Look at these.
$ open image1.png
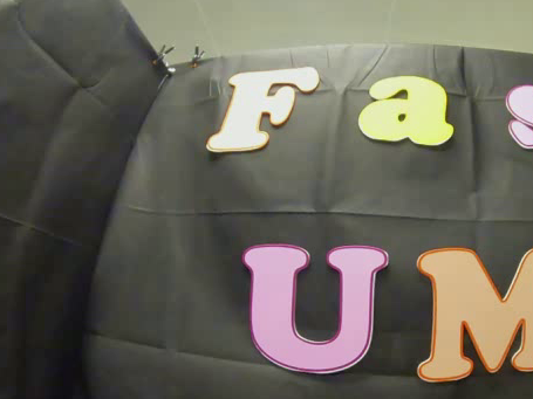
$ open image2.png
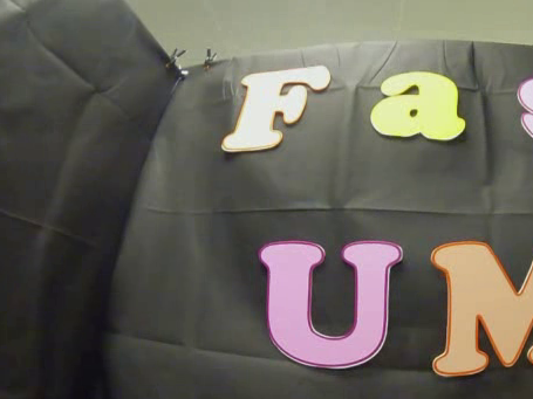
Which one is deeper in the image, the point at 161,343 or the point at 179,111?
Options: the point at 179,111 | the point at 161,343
the point at 179,111
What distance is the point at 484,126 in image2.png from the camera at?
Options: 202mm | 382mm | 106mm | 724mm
724mm
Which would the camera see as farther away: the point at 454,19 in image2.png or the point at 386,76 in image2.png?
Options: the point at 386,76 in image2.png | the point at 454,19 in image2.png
the point at 454,19 in image2.png
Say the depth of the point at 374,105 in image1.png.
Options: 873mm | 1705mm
873mm
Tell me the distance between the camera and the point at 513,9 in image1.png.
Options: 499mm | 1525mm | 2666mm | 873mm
1525mm
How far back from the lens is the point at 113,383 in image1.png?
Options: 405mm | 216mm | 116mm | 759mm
759mm
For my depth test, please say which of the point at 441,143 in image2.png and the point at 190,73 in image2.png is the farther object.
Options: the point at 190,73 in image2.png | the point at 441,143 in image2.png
the point at 190,73 in image2.png
